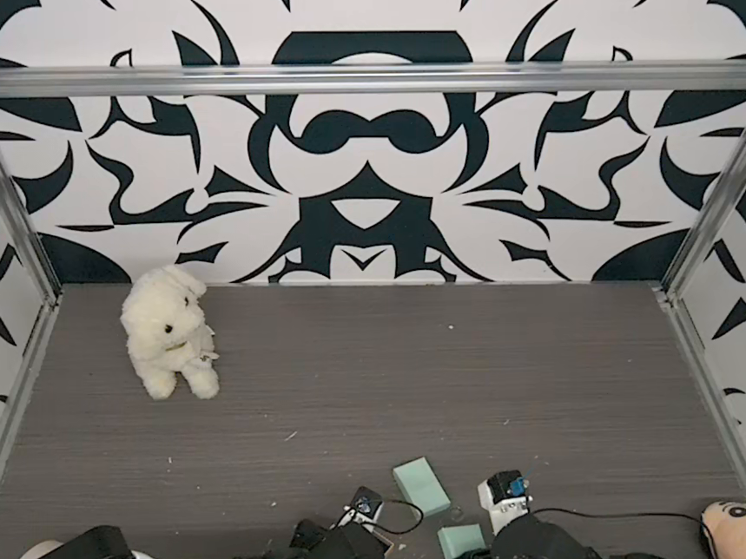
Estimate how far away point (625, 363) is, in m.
1.125
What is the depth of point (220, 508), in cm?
95.2
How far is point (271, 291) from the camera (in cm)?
124.5
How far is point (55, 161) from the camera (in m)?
1.057
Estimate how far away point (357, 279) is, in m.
1.262
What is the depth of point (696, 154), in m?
1.062
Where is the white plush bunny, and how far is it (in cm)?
(170, 337), 95.1 cm
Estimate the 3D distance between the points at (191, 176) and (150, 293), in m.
0.256
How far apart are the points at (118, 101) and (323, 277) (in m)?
0.471
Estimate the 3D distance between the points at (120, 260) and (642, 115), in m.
0.924
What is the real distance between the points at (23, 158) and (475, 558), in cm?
91.6
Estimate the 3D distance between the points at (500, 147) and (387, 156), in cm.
18.3
